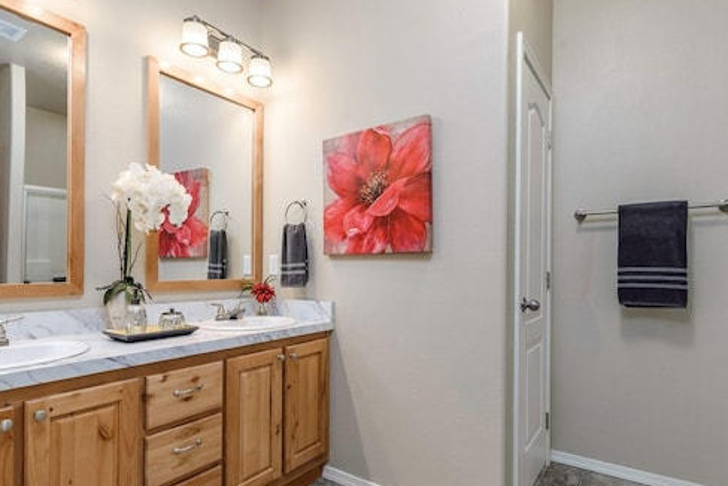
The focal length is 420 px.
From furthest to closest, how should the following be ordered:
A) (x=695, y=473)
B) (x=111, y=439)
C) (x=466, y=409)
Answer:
(x=695, y=473) → (x=466, y=409) → (x=111, y=439)

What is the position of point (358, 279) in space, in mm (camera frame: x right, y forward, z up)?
(-30, 2151, -191)

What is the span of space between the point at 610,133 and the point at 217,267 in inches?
90.2

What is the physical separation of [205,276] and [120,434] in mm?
1029

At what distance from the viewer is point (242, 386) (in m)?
1.71

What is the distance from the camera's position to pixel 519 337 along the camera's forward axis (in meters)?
1.88

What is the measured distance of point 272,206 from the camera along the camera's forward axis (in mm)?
2519

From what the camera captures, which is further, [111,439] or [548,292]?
[548,292]

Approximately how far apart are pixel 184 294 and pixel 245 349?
0.60m

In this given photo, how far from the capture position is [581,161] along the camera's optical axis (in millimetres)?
2483

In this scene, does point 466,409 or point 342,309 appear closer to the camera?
point 466,409

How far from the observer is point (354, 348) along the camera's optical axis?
215cm

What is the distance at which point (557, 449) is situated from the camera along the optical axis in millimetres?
2470

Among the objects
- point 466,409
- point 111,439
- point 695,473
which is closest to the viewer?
point 111,439

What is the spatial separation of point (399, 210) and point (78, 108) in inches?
56.5

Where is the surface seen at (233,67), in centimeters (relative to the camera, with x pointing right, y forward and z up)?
(-70, 227, 92)

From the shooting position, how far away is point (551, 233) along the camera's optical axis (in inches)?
99.1

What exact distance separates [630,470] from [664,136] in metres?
1.77

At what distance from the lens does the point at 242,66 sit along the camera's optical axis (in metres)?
2.35

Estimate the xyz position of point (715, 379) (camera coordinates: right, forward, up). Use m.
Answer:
(1.72, 2.10, -0.67)

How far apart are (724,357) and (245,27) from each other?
3.09m

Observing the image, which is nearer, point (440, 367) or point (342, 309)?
point (440, 367)

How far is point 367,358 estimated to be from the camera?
2101 millimetres
